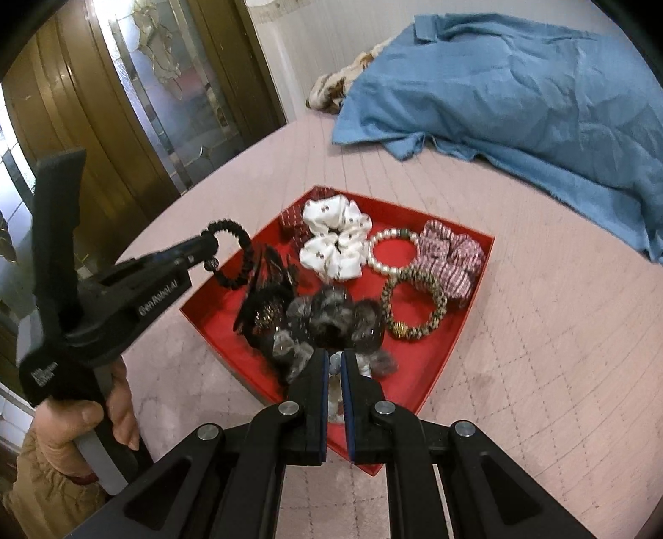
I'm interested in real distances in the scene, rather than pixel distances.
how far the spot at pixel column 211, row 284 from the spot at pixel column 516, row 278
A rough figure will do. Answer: roughly 0.33 m
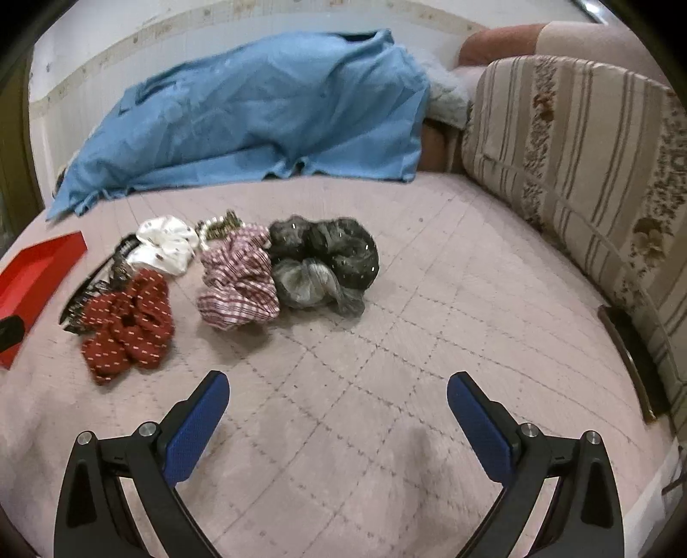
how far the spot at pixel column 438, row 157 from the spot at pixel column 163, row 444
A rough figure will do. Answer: roughly 0.71 m
